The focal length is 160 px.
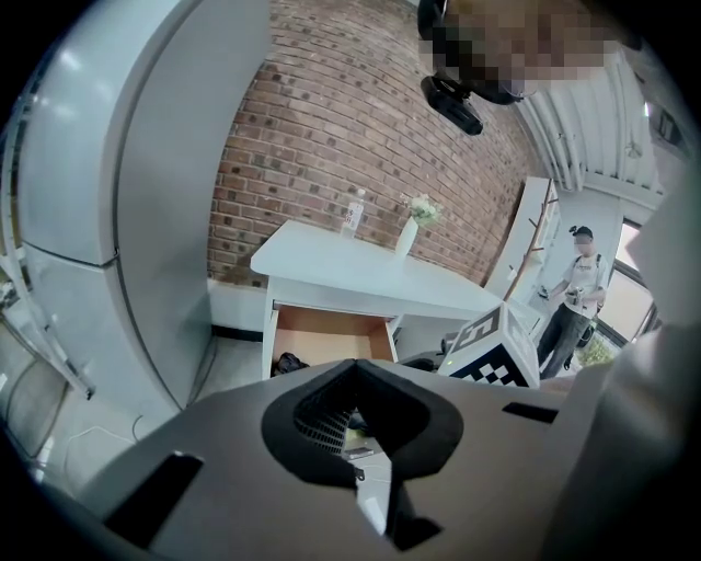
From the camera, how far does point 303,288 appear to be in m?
0.29

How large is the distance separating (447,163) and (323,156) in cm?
73.6

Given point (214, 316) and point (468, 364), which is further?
point (214, 316)

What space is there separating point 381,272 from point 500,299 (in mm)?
894

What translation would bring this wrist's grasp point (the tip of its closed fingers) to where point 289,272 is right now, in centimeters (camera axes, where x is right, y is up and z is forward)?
(-9.8, 6.3, 11.9)

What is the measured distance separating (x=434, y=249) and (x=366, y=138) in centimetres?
78.4

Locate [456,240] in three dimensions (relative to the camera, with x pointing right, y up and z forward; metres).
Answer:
(0.756, 0.281, 1.075)

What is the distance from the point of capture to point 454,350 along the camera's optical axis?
0.13m

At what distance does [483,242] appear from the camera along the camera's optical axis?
3.891 feet

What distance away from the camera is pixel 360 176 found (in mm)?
721

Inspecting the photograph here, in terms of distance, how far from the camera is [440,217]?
0.95 meters

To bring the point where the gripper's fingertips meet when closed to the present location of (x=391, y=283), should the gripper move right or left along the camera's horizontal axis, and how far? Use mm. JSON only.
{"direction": "right", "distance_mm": 79}

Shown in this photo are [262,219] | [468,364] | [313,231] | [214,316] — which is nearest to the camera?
[468,364]

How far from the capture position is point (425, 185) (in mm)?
830

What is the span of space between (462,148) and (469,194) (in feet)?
1.03

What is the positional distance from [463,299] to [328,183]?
72.9 centimetres

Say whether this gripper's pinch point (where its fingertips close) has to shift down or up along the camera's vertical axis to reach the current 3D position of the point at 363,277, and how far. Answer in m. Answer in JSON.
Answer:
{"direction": "up", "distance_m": 0.056}

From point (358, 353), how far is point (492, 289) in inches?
61.09

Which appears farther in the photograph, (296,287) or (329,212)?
(329,212)

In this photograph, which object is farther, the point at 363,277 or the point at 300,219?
the point at 300,219

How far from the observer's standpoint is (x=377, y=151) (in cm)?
68.4

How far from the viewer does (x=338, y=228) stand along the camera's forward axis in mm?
806

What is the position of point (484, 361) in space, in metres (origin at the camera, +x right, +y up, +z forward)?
(0.095, -0.059, 0.093)

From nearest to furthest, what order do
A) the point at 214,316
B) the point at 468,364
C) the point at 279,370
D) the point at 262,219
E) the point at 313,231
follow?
the point at 468,364 → the point at 279,370 → the point at 313,231 → the point at 262,219 → the point at 214,316

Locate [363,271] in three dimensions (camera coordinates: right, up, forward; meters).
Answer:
(0.024, 0.018, 0.369)

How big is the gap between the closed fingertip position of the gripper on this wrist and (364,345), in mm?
383

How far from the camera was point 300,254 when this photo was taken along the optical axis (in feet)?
1.04
